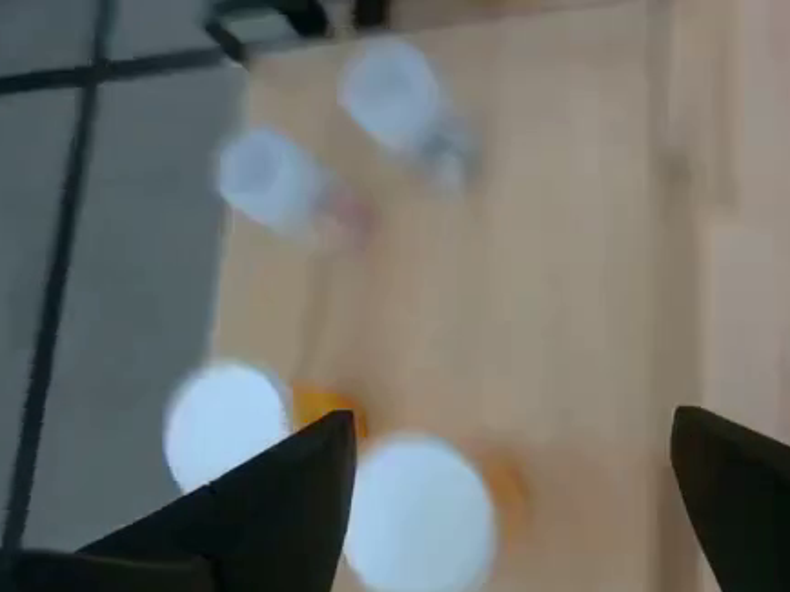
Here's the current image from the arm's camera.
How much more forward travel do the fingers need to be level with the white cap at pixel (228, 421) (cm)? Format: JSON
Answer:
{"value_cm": 6.5}
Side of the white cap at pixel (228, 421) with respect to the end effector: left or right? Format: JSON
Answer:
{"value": "left"}
